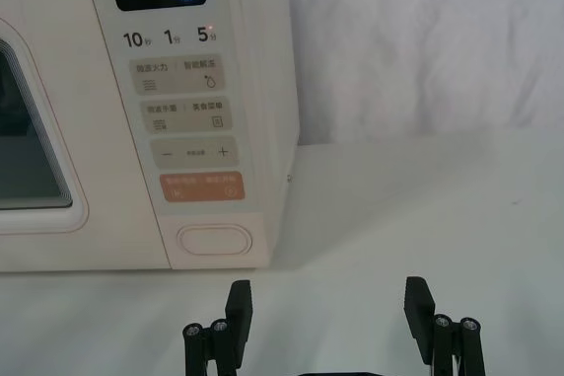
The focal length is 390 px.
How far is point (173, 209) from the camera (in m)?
0.280
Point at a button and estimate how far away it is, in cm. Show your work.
Position in the image: (214, 239)
Opposite edges: (179, 241), (250, 238)
Span in the image = sqrt((250 - 179)^2 + (241 - 238)^2) = 71 px
Physical span ≈ 5.5 cm
Depth = focal length * physical span / span in the image = 390 * 5.5 / 71 = 30.2 cm
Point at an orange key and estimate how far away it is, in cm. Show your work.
Position in the image: (201, 187)
Opposite edges: (162, 188), (243, 185)
Span in the image = sqrt((243 - 162)^2 + (188 - 185)^2) = 81 px
Physical span ≈ 5.7 cm
Depth = focal length * physical span / span in the image = 390 * 5.7 / 81 = 27.4 cm
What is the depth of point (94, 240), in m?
0.298
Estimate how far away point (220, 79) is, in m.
0.237
